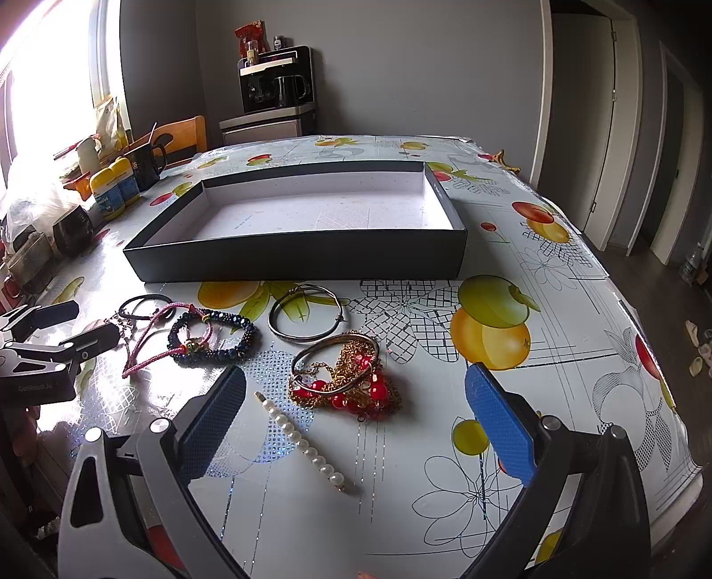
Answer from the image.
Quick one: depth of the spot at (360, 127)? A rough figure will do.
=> That's 1.27 meters.
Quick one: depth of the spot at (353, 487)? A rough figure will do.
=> That's 0.10 meters.
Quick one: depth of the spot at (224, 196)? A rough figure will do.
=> That's 0.32 meters.
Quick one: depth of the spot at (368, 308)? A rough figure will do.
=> That's 0.18 meters.
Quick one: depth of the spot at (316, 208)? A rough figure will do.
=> That's 0.28 meters.
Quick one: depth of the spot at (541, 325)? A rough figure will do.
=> That's 0.15 meters.
